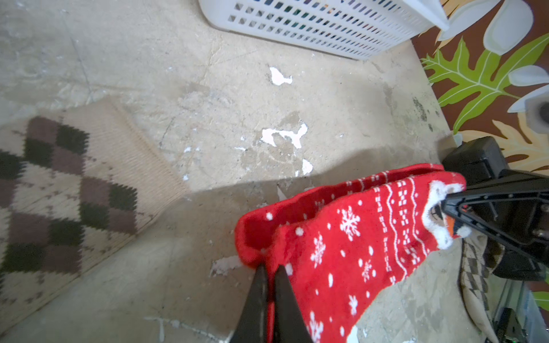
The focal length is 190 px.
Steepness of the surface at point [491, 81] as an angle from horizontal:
88 degrees
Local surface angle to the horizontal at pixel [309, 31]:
72 degrees
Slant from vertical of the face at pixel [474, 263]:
87 degrees
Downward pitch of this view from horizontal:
54 degrees
